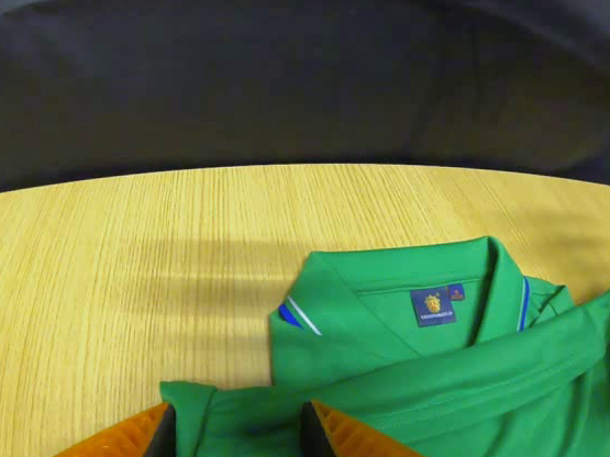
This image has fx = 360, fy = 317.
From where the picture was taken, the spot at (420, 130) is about 11.1 in away.
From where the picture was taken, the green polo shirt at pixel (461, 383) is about 5.9 in away.
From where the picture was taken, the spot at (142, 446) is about 3.6 in away.
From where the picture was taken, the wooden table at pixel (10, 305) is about 6.2 in away.
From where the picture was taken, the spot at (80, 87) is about 7.6 in away.
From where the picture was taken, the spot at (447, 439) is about 5.2 in away.
